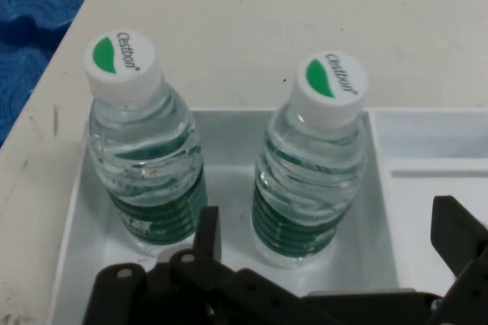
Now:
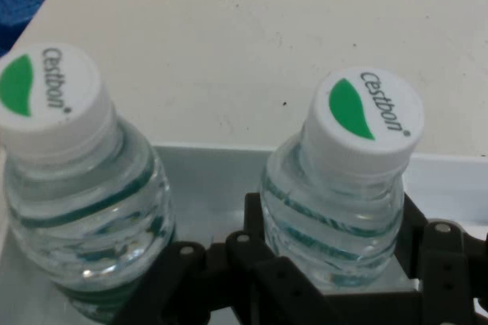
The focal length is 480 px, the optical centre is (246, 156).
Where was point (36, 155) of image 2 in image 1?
[118, 99]
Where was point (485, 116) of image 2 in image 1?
[453, 82]
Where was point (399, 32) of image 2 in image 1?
[379, 16]
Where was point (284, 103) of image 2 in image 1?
[284, 80]
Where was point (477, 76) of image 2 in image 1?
[447, 49]
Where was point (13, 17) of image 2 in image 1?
[54, 22]
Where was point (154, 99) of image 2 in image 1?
[176, 82]
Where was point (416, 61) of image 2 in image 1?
[395, 39]
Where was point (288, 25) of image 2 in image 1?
[285, 16]
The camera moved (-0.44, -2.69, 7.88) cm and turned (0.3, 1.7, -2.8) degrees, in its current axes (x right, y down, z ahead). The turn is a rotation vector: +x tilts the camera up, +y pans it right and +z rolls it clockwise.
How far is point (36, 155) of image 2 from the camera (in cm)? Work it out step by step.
Same point in image 1: (118, 99)
Lens distortion: small
Corrected for the turn = (118, 99) rotated by (-0.3, -1.7, 2.8) degrees = (106, 95)
Parallax in x = 106 - 36 = 70 px
Pixels from centre = 106 - 246 = -140 px
Depth = (focal length * move right - pixels from centre * move ahead) / parallax = (480 * (-0.44) - (-140) * 7.88) / 70 = (-211.2 - (-1103.2)) / 70 = 892 / 70 = 12.7 cm
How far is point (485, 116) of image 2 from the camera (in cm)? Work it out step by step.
Same point in image 1: (453, 82)
Lens distortion: small
Corrected for the turn = (453, 82) rotated by (-0.3, -1.7, 2.8) degrees = (439, 95)
Parallax in x = 439 - 485 = -46 px
Pixels from centre = 439 - 246 = 193 px
Depth = (focal length * move right - pixels from centre * move ahead) / parallax = (480 * (-0.44) - 193 * 7.88) / (-46) = (-211.2 - 1520.84) / (-46) = -1732.04 / (-46) = 37.7 cm
